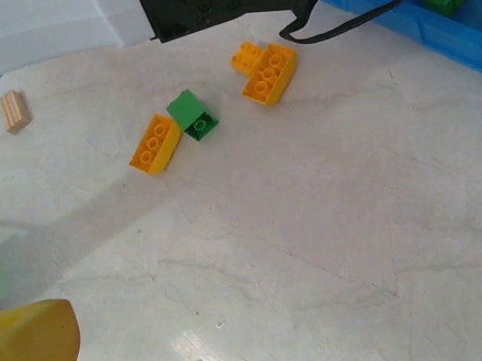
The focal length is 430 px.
Please work out how wide the small green brick @ [189, 112] is. In centimetres, please. A rough figure will do. Leave out the unit.
3

Camera distance of the orange lego @ [161, 137] in centimetres? A rough figure will do. Leave out the unit.
46

What's your best estimate of how long the orange lego @ [161, 137] is in centimetres? A rough figure will do. Leave out the unit.
6

